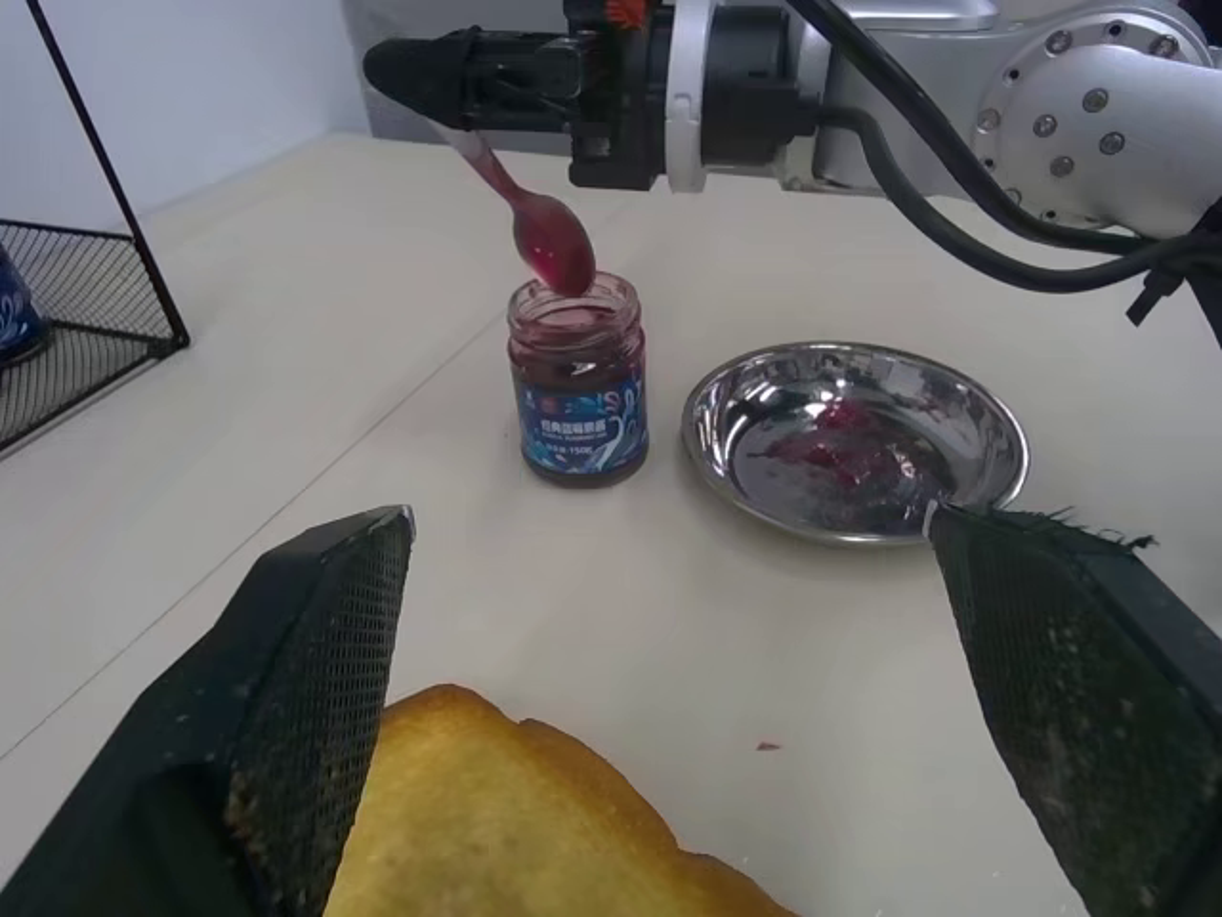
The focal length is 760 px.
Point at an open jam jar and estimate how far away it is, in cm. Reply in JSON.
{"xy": [577, 383], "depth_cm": 28.9}
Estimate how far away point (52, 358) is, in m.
0.453
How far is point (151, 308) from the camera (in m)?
0.498
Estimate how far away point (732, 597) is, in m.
0.278
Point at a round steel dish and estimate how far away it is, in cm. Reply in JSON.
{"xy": [955, 409], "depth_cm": 32.6}
